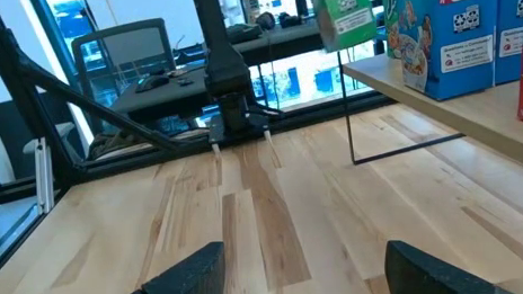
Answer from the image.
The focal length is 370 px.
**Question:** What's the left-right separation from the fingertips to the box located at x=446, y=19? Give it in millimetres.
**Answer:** right 105

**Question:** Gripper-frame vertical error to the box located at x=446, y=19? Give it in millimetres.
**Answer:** up 80

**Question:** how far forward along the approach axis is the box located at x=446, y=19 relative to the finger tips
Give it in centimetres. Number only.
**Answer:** 17.6

